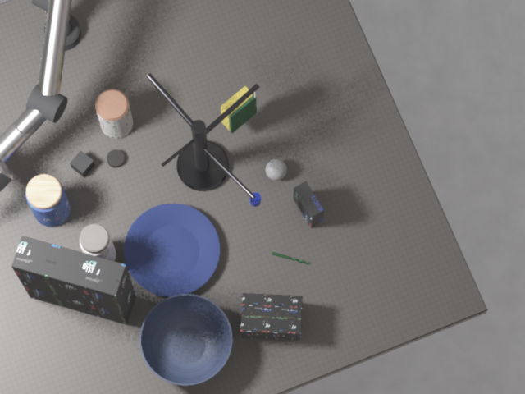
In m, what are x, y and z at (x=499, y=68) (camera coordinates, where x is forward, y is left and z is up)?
(4.339, -0.597, 0.323)

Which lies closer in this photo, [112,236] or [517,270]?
[112,236]

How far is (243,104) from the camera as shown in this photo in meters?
3.350

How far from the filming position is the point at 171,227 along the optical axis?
3.434 m

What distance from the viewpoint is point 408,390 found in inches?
162.16

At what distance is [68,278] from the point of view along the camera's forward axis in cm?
313.6

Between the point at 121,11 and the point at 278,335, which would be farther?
the point at 121,11

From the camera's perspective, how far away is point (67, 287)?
3.185m

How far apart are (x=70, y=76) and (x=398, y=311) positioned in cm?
82.1

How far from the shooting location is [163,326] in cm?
337.1

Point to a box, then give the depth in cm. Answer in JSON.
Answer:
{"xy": [75, 280], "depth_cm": 313.5}

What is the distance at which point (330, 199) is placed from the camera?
345.4cm

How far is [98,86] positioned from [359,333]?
2.405 ft

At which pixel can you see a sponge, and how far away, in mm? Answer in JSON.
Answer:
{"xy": [239, 112], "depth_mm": 3355}

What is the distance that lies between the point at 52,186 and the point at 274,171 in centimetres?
44.3

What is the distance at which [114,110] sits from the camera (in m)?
3.376

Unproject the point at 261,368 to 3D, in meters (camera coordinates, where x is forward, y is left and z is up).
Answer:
(3.362, 0.002, -0.333)

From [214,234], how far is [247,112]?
25.0cm

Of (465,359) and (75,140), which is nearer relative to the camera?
(75,140)
